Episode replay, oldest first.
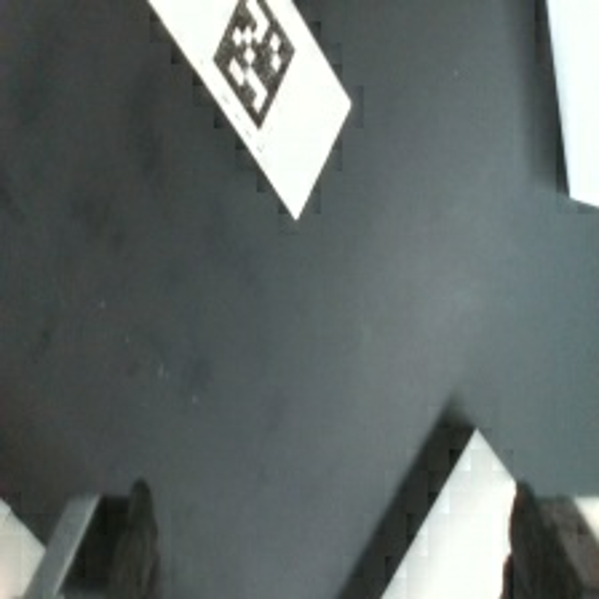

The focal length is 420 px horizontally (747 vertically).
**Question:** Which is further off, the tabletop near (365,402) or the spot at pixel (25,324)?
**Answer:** The tabletop near (365,402).

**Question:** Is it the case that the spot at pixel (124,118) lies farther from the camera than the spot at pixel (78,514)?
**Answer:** Yep.

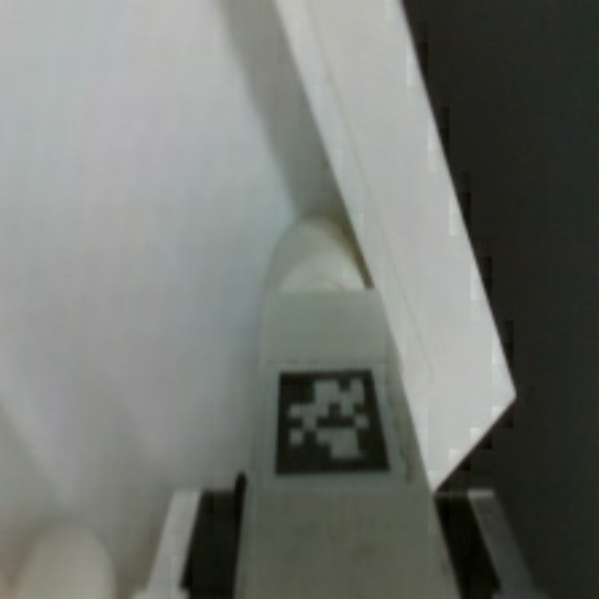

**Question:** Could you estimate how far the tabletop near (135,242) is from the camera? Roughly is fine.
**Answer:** 14 centimetres.

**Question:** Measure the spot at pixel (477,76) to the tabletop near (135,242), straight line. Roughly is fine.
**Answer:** 12 centimetres.

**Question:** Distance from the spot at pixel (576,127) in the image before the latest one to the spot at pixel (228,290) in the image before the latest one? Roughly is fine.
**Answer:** 16 centimetres.

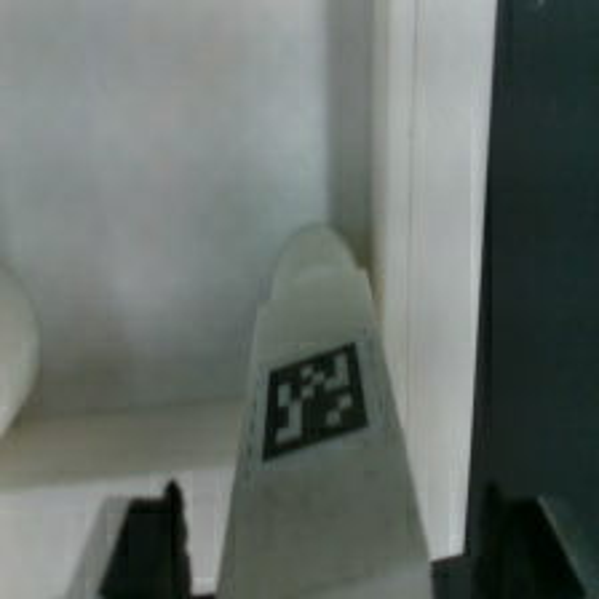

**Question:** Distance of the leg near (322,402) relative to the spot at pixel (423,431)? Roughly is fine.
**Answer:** 6 centimetres.

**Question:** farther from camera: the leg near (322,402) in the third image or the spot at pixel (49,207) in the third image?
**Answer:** The spot at pixel (49,207) in the third image.

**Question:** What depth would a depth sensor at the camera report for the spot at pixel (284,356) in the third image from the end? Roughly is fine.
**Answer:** 19 centimetres.

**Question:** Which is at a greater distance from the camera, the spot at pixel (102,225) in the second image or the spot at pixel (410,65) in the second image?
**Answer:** The spot at pixel (102,225) in the second image.

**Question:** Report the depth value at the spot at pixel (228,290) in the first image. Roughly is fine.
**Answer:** 18 centimetres.

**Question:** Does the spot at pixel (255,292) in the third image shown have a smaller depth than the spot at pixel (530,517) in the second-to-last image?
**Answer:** Yep.

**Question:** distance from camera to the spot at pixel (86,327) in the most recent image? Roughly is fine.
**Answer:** 15 centimetres.

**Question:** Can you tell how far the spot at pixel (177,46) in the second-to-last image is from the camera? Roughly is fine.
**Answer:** 13 centimetres.

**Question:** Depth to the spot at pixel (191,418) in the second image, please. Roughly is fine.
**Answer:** 16 centimetres.

